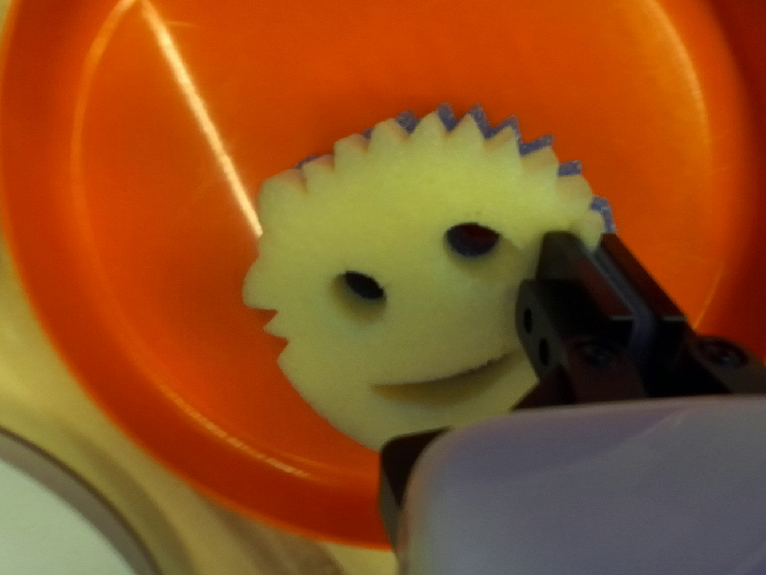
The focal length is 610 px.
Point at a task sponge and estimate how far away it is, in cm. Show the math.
Location: (404, 312)
Edge pixels: (280, 354), (588, 184)
Size in the image = sqrt((588 - 280)**2 + (354 - 184)**2) = 352 px
Actual size ~ 9.6 cm
Depth = focal length * actual size / size in the image = 610 * 9.6 / 352 = 16.6 cm
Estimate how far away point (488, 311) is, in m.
0.16
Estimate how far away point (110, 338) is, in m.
0.24
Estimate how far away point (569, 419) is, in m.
0.08
